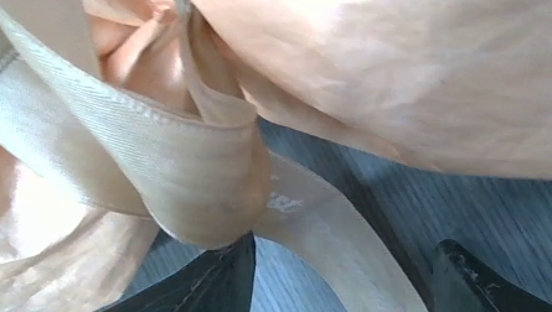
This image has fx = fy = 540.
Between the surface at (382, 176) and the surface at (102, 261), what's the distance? roughly 8.0 cm
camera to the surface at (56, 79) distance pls 9.1 cm, roughly.
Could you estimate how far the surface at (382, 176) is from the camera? Its depth is about 15.3 cm.
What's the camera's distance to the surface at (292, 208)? 15.1 cm.
